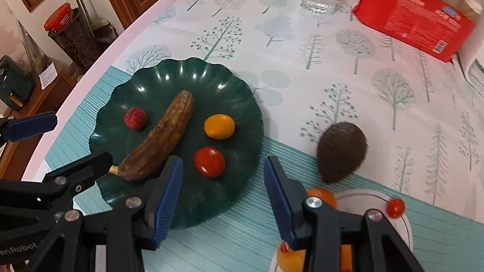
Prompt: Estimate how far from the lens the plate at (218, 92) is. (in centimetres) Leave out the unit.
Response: 30.1

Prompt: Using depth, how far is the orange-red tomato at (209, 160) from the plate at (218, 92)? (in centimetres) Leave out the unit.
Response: 10.4

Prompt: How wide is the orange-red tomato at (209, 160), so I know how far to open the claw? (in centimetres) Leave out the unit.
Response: 3.8

